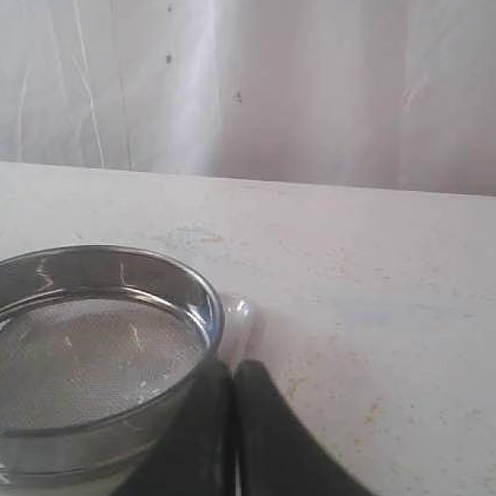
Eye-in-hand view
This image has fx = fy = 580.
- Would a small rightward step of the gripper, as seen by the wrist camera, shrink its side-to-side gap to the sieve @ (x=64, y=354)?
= no
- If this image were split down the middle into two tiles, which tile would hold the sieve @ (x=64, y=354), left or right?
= left
